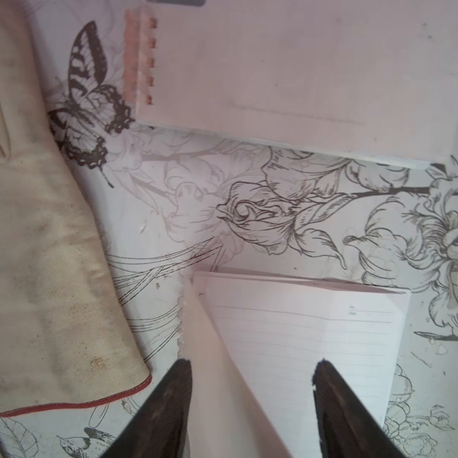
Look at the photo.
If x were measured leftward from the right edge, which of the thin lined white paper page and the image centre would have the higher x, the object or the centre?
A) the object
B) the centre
B)
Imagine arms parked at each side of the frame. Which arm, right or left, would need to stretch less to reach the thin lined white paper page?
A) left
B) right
B)
